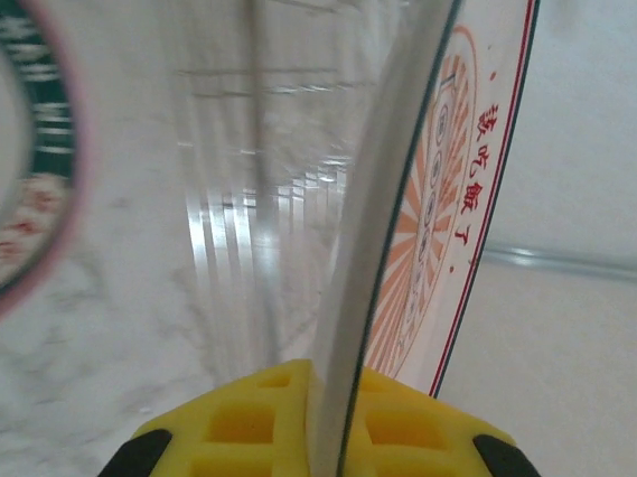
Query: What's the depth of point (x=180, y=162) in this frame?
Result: Around 35.9 cm.
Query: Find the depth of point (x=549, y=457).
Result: Around 72.0 cm.
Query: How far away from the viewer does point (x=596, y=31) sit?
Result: Around 50.6 cm.
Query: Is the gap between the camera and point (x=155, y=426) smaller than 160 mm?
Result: Yes.
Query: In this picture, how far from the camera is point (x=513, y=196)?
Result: Around 79.3 cm.
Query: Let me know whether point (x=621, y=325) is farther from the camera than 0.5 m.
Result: Yes.
